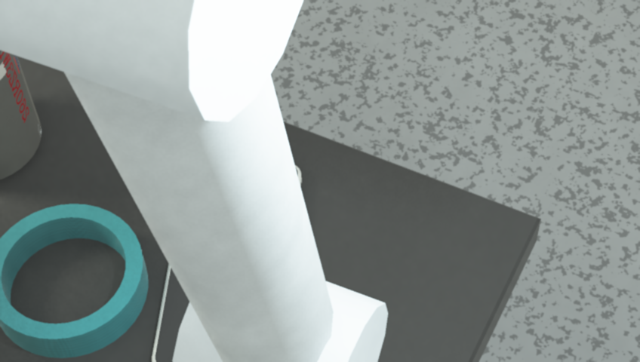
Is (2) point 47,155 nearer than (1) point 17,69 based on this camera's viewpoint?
No

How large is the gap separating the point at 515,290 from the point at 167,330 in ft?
2.883

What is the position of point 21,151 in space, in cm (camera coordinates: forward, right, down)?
(82.5, -19.6, -1.9)

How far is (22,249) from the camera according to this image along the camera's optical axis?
2.584 ft

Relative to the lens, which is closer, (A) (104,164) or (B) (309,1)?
(A) (104,164)

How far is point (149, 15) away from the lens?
0.256 meters

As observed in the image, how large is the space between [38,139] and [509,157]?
0.953 m

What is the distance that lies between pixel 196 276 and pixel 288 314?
53mm

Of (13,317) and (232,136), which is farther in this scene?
(13,317)

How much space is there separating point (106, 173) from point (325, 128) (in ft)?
2.968

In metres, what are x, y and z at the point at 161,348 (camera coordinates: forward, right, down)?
(0.749, -0.094, 0.100)

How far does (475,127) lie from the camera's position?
171.9 centimetres

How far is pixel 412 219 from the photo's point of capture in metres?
0.807

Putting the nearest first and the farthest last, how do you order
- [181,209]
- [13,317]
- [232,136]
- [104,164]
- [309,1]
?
[232,136] → [181,209] → [13,317] → [104,164] → [309,1]

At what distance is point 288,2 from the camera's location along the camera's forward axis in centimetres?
30.4

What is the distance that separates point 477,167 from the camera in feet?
5.507

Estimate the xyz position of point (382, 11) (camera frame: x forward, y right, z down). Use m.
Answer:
(1.849, 0.092, -0.249)

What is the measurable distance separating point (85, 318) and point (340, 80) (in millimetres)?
1068

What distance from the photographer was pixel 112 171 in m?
0.837

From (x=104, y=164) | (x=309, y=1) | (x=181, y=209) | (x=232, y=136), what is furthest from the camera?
(x=309, y=1)

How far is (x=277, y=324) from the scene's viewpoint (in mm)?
457

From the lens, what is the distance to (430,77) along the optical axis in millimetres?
1773

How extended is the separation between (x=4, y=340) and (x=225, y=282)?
1.286ft
